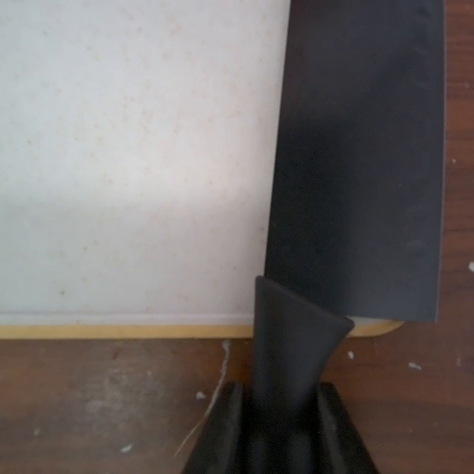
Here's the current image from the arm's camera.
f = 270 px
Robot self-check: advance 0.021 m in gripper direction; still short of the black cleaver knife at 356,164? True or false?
true

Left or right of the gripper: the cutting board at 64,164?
left

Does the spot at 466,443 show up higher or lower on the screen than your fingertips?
lower

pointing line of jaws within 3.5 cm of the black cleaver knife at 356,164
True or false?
false

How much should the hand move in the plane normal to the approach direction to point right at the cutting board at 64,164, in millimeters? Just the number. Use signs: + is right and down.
(-79, -65)

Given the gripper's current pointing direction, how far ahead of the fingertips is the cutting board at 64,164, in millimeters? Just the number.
41

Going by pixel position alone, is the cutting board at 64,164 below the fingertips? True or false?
false

